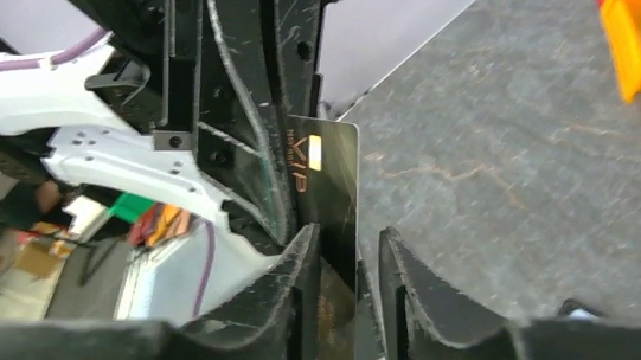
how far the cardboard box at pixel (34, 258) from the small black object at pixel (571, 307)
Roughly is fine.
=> 4.64 metres or so.
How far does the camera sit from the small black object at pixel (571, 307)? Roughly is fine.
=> Around 0.35 metres.
